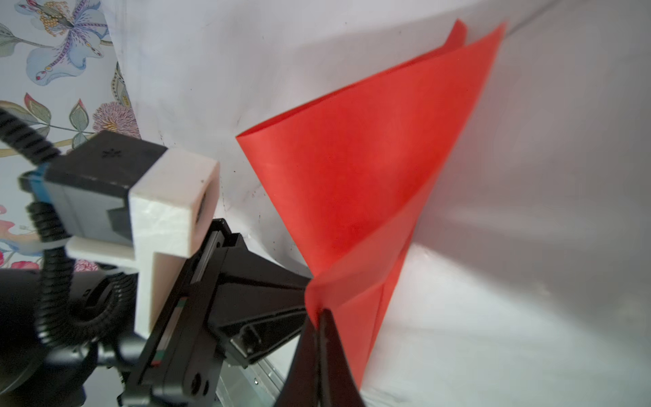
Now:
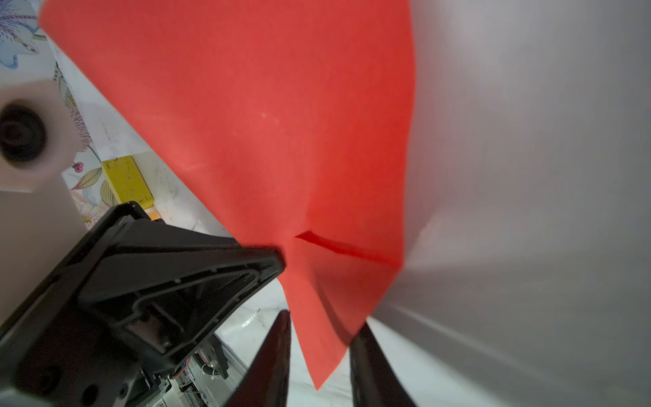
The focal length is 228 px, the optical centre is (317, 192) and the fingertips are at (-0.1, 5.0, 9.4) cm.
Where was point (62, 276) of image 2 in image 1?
[190, 294]
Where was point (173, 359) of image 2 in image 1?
[250, 361]
